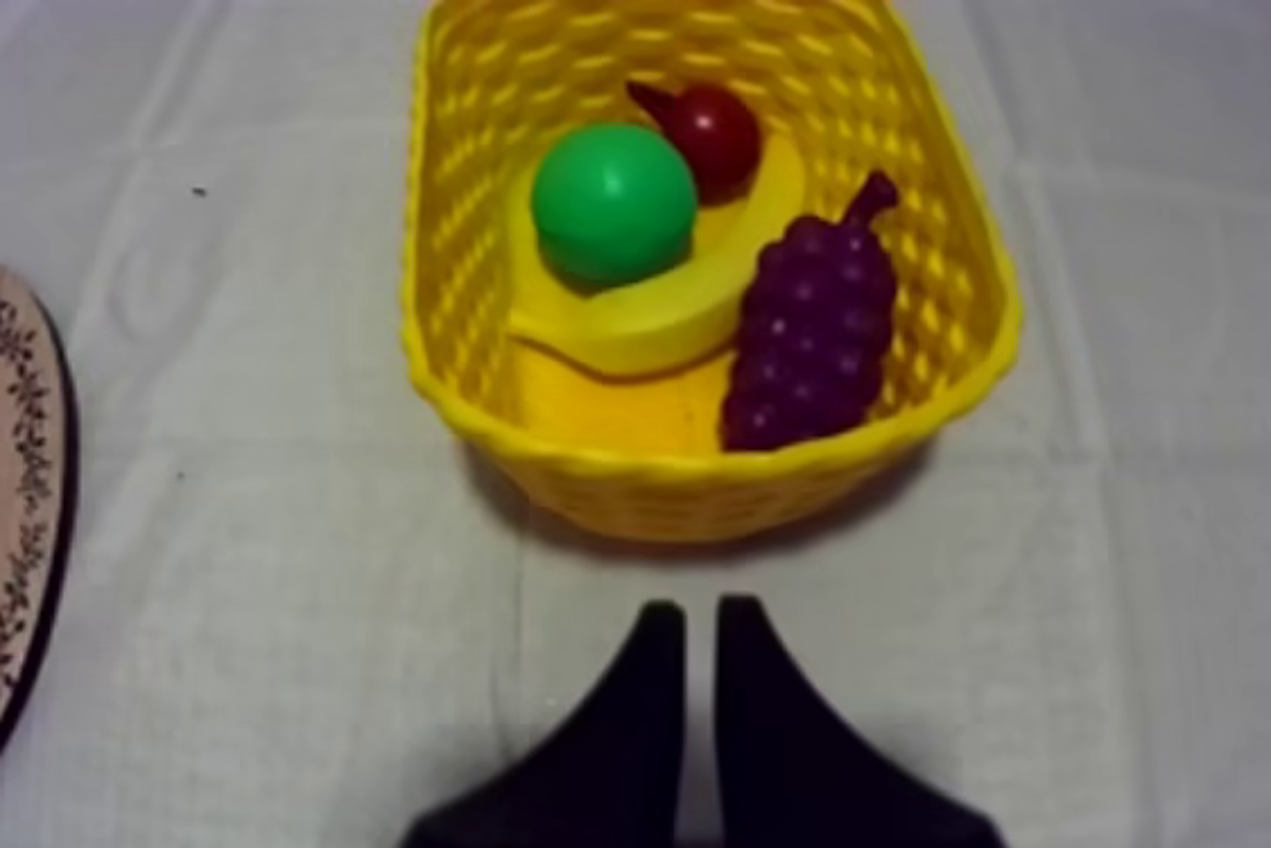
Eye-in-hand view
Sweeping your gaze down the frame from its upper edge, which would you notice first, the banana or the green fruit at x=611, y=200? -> the green fruit
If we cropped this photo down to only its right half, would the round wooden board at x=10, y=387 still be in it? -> no
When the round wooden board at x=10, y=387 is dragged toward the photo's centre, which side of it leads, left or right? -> right
